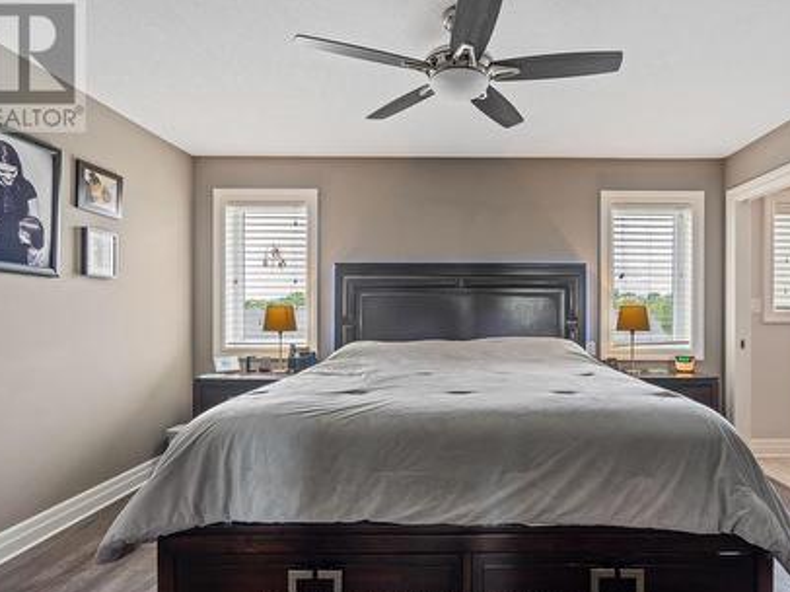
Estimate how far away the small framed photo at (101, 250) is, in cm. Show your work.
Edge pixels: (99, 228), (100, 279)
Actual size ≈ 30.6 cm
Size in pixels = sqrt((100 - 99)^2 + (279 - 228)^2) = 51 px
Focal length ≈ 550 px
Depth = focal length * actual size / size in pixels = 550 * 30.6 / 51 = 330.0 cm
